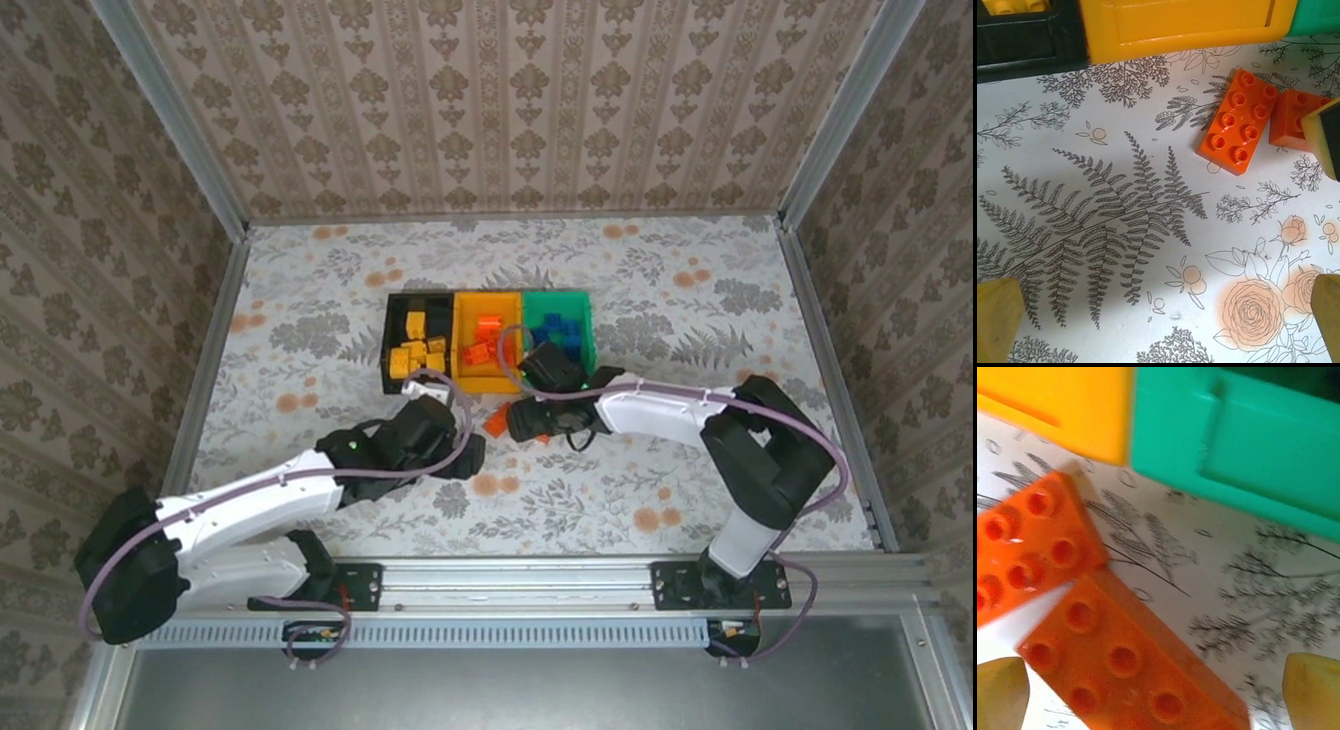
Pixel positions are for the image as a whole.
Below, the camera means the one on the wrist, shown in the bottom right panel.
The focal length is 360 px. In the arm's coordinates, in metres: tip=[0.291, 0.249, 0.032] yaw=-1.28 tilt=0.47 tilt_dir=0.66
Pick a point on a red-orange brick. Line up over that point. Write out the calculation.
Red-orange brick: at (993, 564)
Going straight down, the gripper lands at: (1156, 671)
Error right in the picture ≈ -0.051 m
Error up in the picture ≈ 0.028 m
Picture right, in the arm's axes = (cos(yaw), sin(yaw)) = (cos(-1.28), sin(-1.28)) = (0.287, -0.958)
Picture up, in the arm's axes = (-sin(yaw), cos(yaw)) = (0.958, 0.287)
Move = error right × picture right + error up × picture up = -0.051 × (0.287, -0.958) + 0.028 × (0.958, 0.287) = (0.012, 0.057) m
Target = tip + move = (0.291, 0.249) + (0.012, 0.057) = (0.303, 0.306) m
Length of the move = √(0.012² + 0.057²) = 0.058 m
Lined up already (within 0.02 m)? 0.058 ≥ 0.02, so no
